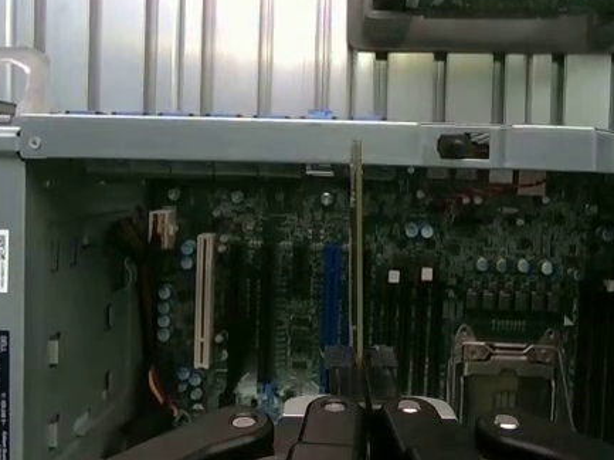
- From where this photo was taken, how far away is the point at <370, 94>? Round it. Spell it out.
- Thirty-seven centimetres.
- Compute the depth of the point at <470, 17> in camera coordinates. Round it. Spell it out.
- Thirty-five centimetres.
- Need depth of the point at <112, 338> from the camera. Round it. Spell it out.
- Thirty-three centimetres.
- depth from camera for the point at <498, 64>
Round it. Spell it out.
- Thirty-seven centimetres.
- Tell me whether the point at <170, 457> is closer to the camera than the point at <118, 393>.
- Yes.
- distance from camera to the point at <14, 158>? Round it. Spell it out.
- Twenty-two centimetres.
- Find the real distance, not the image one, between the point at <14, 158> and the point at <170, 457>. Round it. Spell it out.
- Eighteen centimetres.
